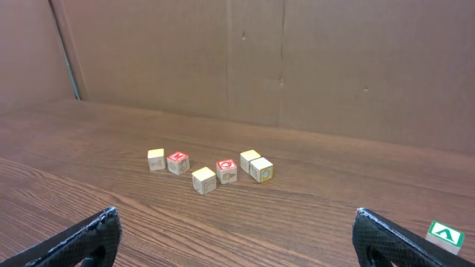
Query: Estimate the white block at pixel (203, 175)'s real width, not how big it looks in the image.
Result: approximately 0.043 m
